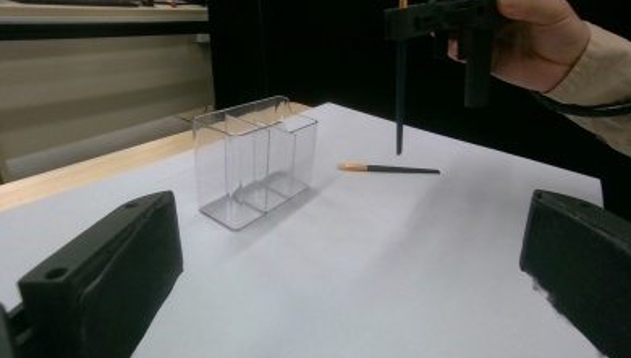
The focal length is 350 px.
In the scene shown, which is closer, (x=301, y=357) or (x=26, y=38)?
(x=301, y=357)

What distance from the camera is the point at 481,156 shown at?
1.886 ft

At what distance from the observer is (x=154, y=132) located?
1.724 meters

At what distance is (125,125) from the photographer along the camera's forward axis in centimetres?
159.6

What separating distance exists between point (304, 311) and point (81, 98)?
4.994ft

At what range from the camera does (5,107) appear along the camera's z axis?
118.8cm

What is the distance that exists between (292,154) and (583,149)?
0.686 m

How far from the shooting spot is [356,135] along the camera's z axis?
0.602 meters

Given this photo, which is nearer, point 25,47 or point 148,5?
point 25,47

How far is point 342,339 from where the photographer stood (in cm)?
24.5

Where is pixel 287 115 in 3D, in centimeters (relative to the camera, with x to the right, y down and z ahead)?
(-3.3, -7.4, 41.2)

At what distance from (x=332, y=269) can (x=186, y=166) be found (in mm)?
247

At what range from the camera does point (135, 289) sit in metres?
0.067

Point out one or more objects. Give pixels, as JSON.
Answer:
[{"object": "dark pencil", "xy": [402, 99]}, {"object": "clear plastic organizer", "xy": [251, 157]}]

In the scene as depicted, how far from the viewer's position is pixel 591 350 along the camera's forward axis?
0.847 ft

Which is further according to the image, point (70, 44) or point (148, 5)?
point (148, 5)

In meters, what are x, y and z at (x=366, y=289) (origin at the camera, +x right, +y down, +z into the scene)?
(0.042, 0.091, 0.290)

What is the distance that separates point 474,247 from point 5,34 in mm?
1112
